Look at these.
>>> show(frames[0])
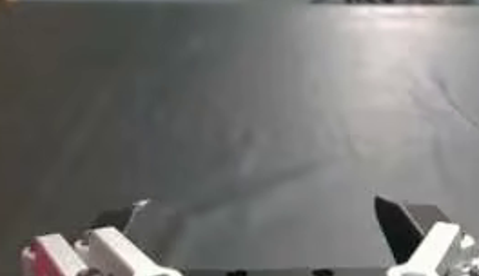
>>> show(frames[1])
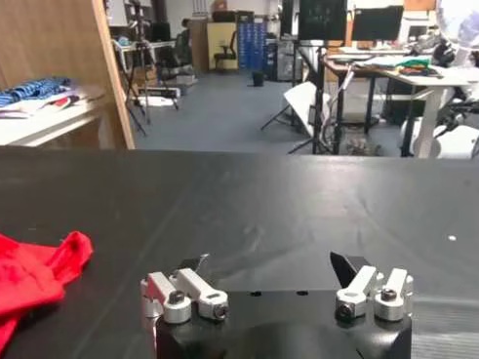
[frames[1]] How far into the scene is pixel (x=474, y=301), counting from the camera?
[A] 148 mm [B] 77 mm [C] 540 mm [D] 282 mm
[D]
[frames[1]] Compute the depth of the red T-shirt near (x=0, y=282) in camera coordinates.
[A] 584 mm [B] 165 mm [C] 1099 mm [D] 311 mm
[D]
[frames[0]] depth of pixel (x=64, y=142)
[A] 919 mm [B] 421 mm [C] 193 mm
[B]
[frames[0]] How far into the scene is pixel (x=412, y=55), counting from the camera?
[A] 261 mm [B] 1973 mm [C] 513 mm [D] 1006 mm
[C]
